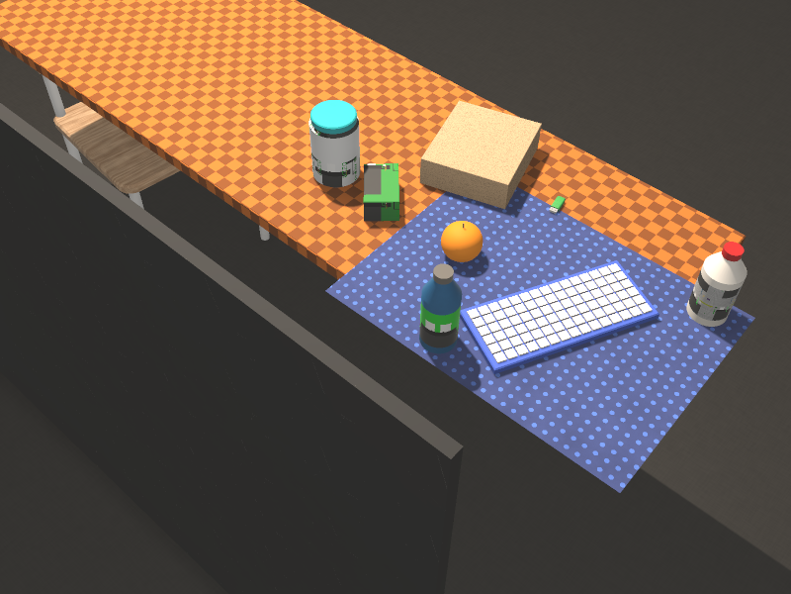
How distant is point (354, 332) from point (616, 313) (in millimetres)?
1264

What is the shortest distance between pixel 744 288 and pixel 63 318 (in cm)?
201.5

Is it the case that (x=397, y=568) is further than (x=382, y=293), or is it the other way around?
(x=382, y=293)

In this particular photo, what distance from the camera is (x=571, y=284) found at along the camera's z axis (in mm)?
1492

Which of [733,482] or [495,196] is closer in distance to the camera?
[495,196]

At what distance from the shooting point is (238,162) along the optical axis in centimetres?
170.4

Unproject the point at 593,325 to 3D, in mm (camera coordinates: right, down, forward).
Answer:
(319, 45, 1432)

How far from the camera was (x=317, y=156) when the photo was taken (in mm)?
1613

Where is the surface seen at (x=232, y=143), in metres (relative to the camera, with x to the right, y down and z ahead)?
(-0.318, -0.301, 1.742)

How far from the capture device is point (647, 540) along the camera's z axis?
86.62 inches

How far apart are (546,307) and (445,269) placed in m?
0.231

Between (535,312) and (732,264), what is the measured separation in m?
0.309

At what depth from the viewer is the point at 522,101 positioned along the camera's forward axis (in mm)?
3342

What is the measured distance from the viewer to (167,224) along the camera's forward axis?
9.507 feet

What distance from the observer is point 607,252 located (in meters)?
1.560

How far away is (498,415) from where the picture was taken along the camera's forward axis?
2433mm

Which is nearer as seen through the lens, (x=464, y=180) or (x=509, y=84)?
(x=464, y=180)

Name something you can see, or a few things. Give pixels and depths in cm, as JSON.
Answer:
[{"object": "jar", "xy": [334, 143], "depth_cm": 157.4}]
